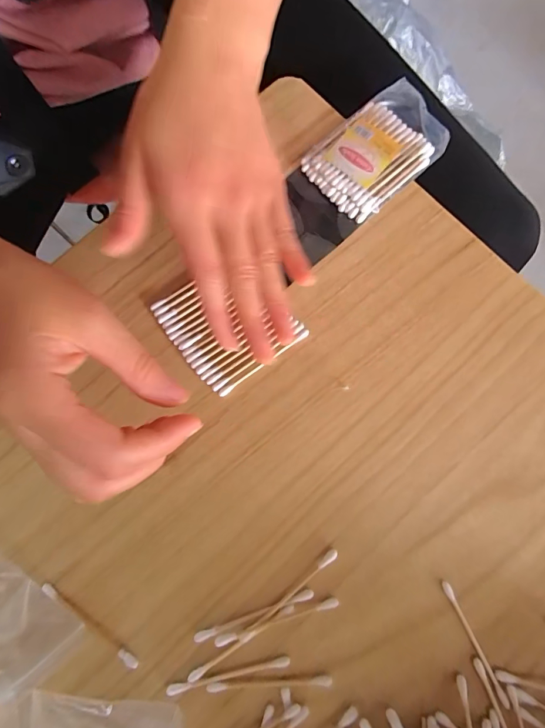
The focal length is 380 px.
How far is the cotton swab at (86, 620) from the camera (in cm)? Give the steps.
Edge pixels: (44, 582), (137, 667)
True size ≈ 7.2 cm
Size in the image = √((137 - 44)² + (667 - 582)²) = 126 px
Depth = focal length · true size / size in the image = 380 · 7.2 / 126 = 21.7 cm
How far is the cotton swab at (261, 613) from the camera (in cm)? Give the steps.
Edge pixels: (195, 642), (314, 594)
True size ≈ 7.4 cm
Size in the image = √((314 - 195)² + (642 - 594)²) = 128 px
Depth = focal length · true size / size in the image = 380 · 7.4 / 128 = 22.0 cm
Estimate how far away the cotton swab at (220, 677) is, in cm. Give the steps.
Edge pixels: (166, 691), (290, 660)
True size ≈ 7.2 cm
Size in the image = √((290 - 166)² + (691 - 660)²) = 128 px
Depth = focal length · true size / size in the image = 380 · 7.2 / 128 = 21.4 cm
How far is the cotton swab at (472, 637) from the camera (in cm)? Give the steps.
Edge pixels: (443, 581), (508, 709)
True size ≈ 8.2 cm
Size in the image = √((508 - 443)² + (709 - 581)²) = 144 px
Depth = focal length · true size / size in the image = 380 · 8.2 / 144 = 21.6 cm
